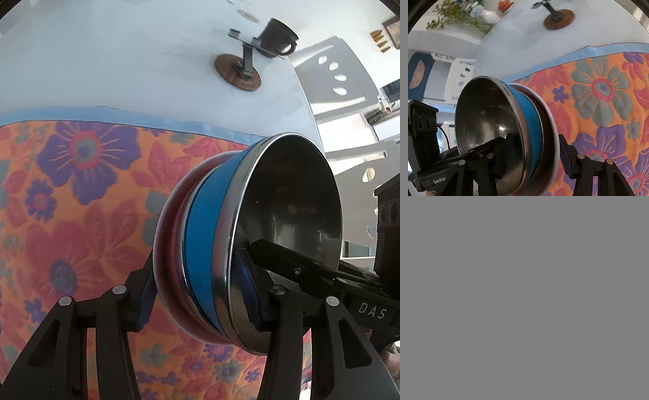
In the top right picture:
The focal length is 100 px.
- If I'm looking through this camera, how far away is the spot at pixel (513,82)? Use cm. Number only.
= 24.0
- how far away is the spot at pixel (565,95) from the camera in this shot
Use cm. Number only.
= 15.1
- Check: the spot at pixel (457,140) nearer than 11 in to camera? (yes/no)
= yes
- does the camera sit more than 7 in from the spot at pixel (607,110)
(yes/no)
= no
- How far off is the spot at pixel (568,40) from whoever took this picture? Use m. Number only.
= 0.161
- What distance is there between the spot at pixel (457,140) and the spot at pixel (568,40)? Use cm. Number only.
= 28.2
